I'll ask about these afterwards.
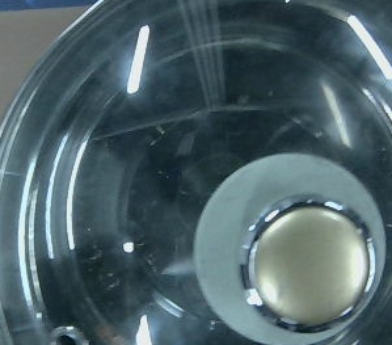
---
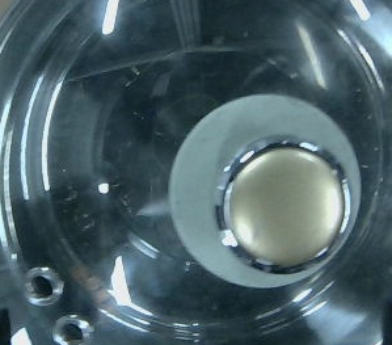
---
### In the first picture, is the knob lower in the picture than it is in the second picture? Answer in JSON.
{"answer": "yes"}

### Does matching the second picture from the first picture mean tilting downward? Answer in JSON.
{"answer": "yes"}

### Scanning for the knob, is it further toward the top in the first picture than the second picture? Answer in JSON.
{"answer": "no"}

